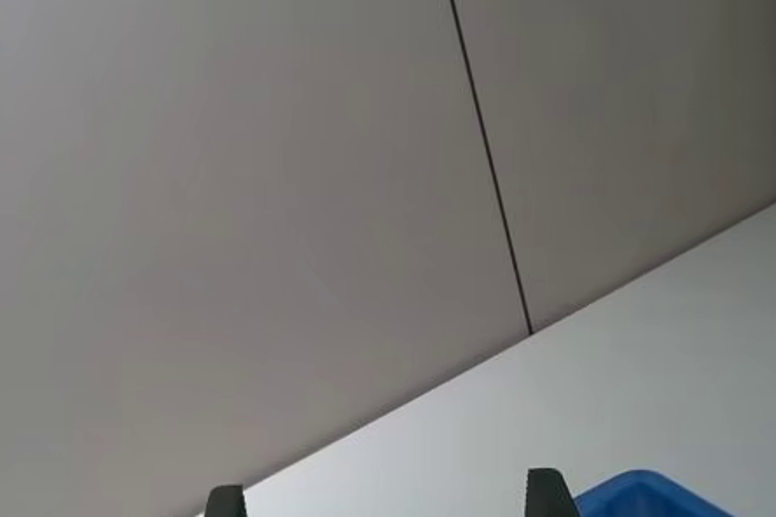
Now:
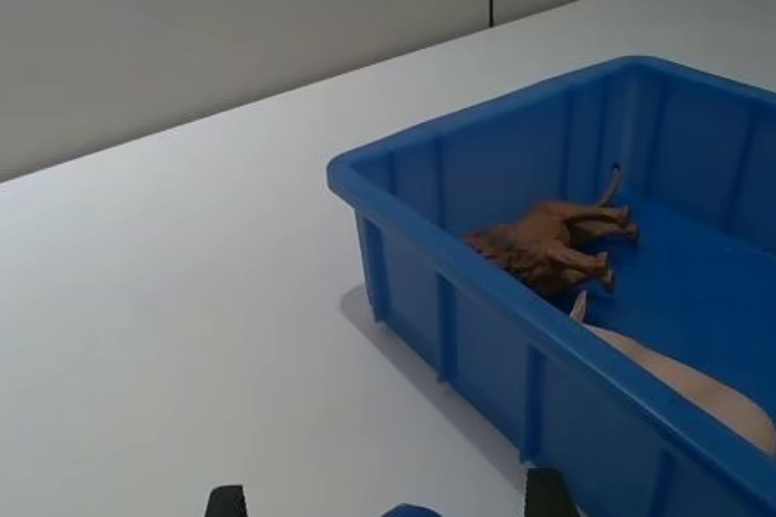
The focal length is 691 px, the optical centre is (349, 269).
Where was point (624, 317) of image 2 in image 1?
out of view
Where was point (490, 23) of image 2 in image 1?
[528, 329]
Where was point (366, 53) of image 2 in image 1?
[413, 385]
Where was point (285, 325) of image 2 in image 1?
out of view
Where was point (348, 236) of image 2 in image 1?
out of view
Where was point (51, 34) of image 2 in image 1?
[126, 442]
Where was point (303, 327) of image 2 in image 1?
out of view
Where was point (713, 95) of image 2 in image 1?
out of view
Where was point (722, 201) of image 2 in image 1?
out of view
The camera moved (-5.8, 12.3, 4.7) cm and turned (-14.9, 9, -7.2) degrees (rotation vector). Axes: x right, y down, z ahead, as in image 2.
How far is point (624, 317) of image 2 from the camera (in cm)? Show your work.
Same point in image 1: out of view, so can't triangulate
Estimated depth ≈ 27.9 cm
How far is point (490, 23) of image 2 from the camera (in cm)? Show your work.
Same point in image 1: (528, 329)
Lens distortion: small
With the camera's turn undone = (528, 329) rotated by (14.9, -9, 7.2) degrees = (419, 164)
Parallax in y = 164 - 23 = 141 px
Pixels from centre = 164 - 269 = -105 px
Depth = (focal length × move down - pixels from centre × move ahead) / parallax = (691 × 12.3 - (-105) × 4.7) / 141 = (8499.3 - (-493.5)) / 141 = 8992.8 / 141 = 63.8 cm
